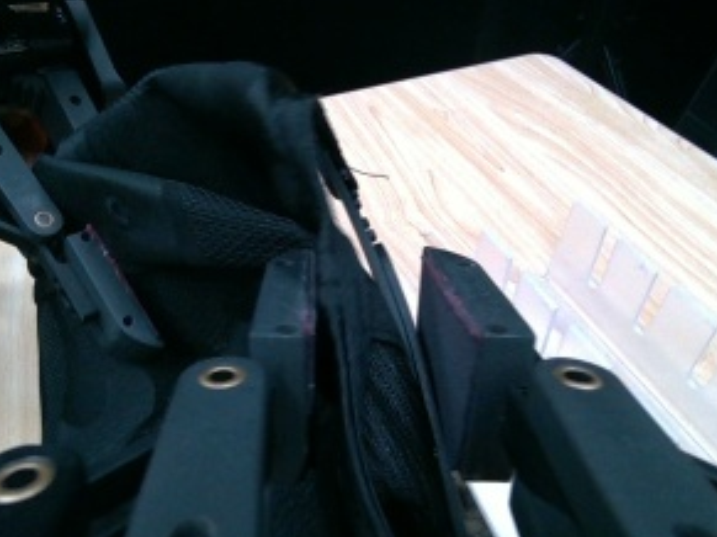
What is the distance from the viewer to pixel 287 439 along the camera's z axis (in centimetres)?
7.3

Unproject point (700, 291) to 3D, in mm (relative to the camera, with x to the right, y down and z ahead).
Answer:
(235, 16, 382)

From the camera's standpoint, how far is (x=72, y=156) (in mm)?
128

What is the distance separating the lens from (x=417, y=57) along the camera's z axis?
3.838ft

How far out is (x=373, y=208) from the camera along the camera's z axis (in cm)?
43.0

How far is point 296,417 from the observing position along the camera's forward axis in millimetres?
73

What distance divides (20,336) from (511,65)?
21.51 inches

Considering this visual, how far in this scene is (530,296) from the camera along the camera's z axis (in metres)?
0.291

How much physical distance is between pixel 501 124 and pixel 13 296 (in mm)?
440

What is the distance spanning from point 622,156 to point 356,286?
0.471 metres

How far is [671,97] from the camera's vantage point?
136.7 centimetres

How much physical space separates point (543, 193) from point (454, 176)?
0.239 feet

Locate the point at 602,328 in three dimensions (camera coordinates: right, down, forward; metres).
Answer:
(0.153, 0.038, 0.346)

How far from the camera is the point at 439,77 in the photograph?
585 millimetres

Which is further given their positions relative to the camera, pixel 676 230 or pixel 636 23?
pixel 636 23

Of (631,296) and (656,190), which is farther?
(656,190)

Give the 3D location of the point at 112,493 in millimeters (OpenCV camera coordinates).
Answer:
(-29, 26, 60)

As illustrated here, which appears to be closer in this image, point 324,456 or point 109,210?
point 324,456

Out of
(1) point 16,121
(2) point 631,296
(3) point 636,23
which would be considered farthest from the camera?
(3) point 636,23

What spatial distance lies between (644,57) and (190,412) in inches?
61.38

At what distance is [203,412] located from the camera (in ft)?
0.200

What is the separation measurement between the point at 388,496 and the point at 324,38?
1.061 meters

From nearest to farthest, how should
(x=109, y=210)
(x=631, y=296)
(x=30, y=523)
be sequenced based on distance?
(x=30, y=523)
(x=109, y=210)
(x=631, y=296)
